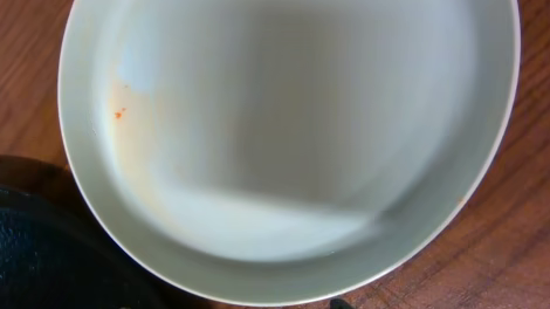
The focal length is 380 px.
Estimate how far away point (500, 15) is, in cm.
13.3
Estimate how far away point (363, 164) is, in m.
0.162
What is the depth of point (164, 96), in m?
0.190
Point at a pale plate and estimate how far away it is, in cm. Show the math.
Pixel: (283, 125)
Edges: (64, 146), (497, 146)
Size in the image = 497 - 64 = 433 px
Actual size: about 17.9 cm
Distance = focal length * actual size / size in the image = 380 * 17.9 / 433 = 15.7 cm
